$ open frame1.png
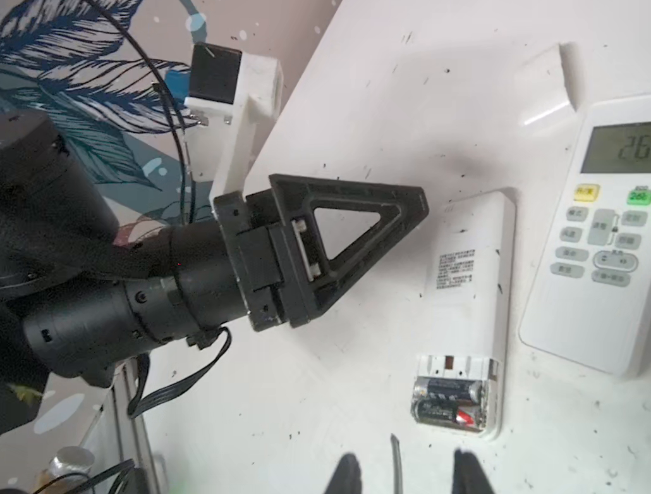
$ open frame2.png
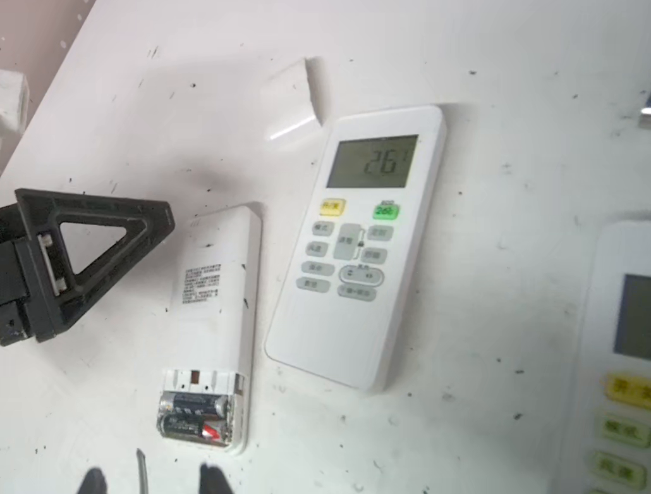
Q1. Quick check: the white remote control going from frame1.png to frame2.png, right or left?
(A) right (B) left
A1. (B) left

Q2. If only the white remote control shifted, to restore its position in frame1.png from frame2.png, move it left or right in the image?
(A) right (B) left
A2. (A) right

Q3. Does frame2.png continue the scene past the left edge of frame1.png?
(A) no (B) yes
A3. (A) no

